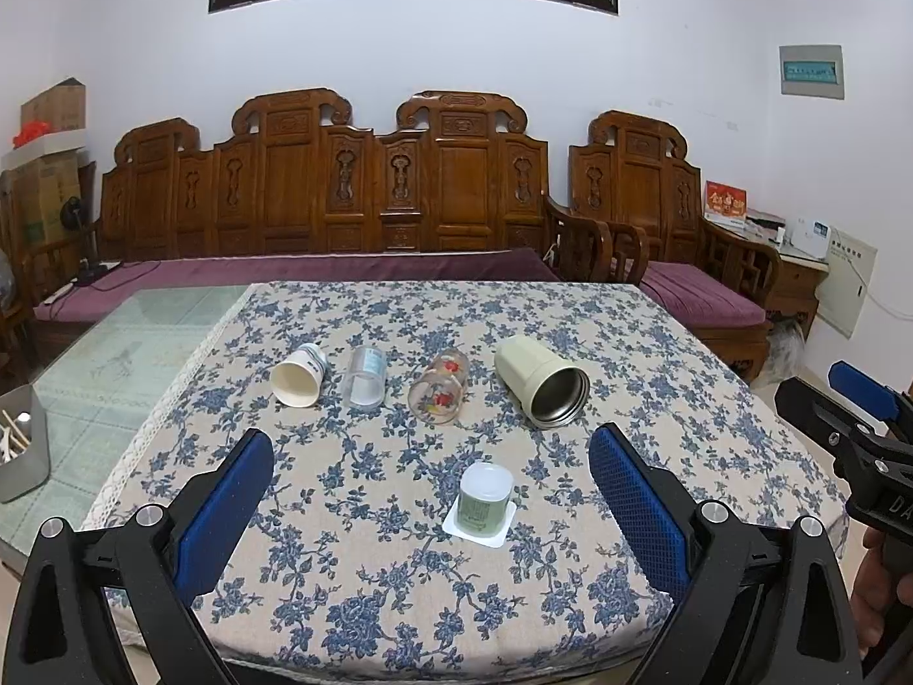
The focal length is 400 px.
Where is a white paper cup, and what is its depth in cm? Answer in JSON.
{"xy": [297, 375], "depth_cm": 50.8}
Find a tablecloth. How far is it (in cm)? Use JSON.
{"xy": [408, 578], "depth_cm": 30.3}
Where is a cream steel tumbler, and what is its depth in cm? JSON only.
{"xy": [541, 380], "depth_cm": 46.0}
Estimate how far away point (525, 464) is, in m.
0.438
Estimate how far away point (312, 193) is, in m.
1.504
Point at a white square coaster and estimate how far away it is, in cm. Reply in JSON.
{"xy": [499, 538], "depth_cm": 34.5}
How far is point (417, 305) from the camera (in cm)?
82.7
